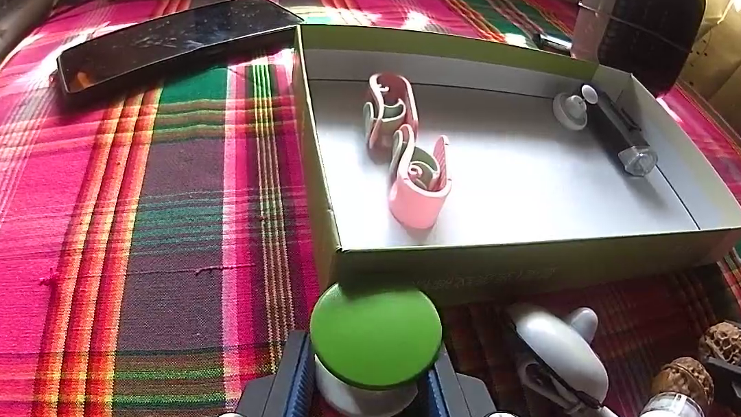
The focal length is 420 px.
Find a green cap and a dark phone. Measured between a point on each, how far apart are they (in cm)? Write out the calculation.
Green cap: pixel (376, 340), depth ≈ 10.3 cm
Dark phone: pixel (185, 42), depth ≈ 22.1 cm
Offset across the image ≈ 18.0 cm
Depth offset = 22.1 - 10.3 = 11.8 cm
Distance = √(offset across the image² + depth offset²) = √(18.0² + 11.8²) = 21.5 cm
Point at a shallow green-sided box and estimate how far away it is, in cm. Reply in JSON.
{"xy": [540, 210], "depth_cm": 18.7}
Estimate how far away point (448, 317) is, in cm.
14.5
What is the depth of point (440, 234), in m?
0.17
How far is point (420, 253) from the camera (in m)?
0.12
